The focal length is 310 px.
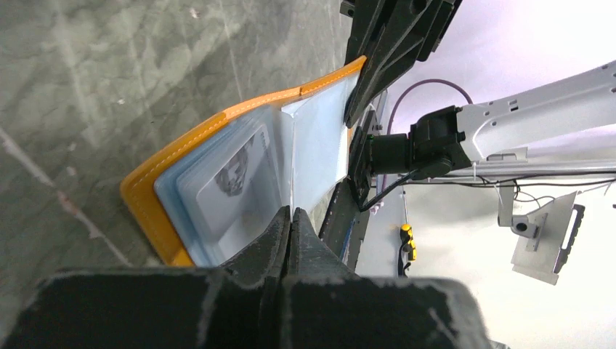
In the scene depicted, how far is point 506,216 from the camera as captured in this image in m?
0.824

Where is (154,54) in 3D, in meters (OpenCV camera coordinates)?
(-0.074, -0.059, 0.151)

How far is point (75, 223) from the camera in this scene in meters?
0.116

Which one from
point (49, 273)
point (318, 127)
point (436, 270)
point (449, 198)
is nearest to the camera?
point (49, 273)

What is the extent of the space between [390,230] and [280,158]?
22.58 inches

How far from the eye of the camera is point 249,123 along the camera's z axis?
152 mm

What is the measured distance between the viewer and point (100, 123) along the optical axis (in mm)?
126

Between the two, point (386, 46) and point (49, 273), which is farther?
point (386, 46)

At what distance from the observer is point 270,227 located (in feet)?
0.371

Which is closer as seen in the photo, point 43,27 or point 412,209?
point 43,27

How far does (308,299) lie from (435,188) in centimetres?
112.2

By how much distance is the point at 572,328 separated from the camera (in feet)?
3.731

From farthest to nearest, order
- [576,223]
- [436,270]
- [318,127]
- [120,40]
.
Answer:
[436,270] > [576,223] > [318,127] > [120,40]

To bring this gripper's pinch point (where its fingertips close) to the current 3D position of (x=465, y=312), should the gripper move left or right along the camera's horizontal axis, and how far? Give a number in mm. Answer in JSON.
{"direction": "right", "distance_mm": 22}

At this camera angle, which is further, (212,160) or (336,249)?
(336,249)

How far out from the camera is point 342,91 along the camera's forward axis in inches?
7.51

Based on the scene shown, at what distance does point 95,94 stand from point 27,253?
0.063 m

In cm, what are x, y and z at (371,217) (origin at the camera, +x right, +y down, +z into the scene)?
(11.0, 7.0, 53.5)

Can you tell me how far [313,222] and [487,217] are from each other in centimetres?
96.0

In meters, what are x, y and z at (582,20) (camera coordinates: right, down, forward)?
(0.474, -0.268, 0.536)

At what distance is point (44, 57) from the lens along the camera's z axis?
109 millimetres

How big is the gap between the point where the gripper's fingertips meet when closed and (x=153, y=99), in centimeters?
8.7

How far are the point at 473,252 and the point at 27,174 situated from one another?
1.310 metres

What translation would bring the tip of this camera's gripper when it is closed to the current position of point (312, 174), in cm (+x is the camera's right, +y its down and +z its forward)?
(0.9, -1.8, 4.2)

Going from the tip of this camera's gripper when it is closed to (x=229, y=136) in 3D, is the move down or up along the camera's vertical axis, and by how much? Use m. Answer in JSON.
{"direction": "up", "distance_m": 0.036}

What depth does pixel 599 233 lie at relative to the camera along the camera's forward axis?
86.6 centimetres

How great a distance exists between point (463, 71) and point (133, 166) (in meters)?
0.689
